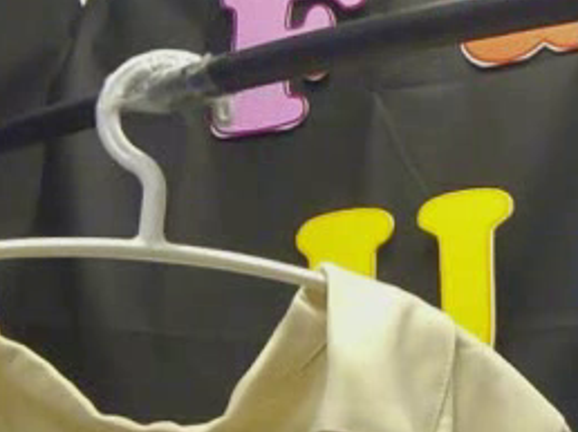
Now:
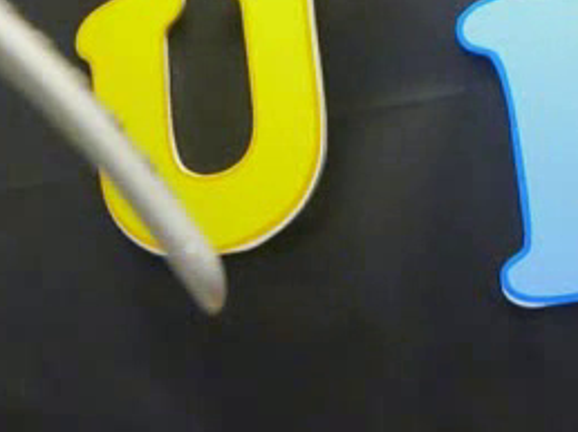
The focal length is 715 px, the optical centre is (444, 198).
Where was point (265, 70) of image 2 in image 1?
[454, 298]
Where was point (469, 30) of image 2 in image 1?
out of view
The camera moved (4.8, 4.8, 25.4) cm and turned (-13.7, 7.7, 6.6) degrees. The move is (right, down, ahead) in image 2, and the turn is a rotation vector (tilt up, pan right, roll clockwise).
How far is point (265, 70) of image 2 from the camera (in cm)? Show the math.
Match in image 1: (454, 298)
Lens distortion: too large to triangulate
Estimated depth ≈ 58.4 cm
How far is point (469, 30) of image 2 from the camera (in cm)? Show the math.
Match in image 1: out of view, so can't triangulate
Estimated depth ≈ 55.2 cm
